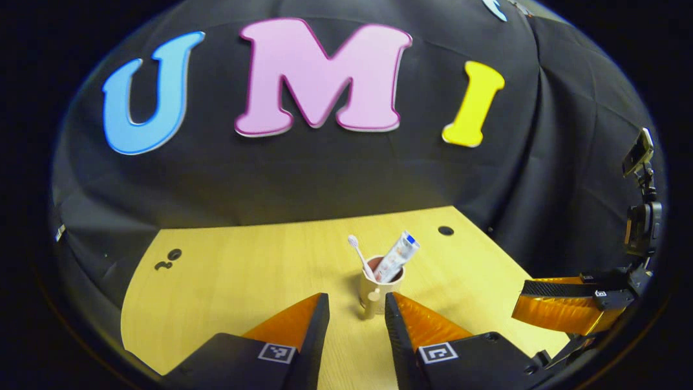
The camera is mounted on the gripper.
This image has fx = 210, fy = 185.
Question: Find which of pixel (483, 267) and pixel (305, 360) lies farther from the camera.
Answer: pixel (483, 267)

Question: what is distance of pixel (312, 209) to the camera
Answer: roughly 562 mm

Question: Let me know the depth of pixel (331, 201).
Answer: roughly 557 mm

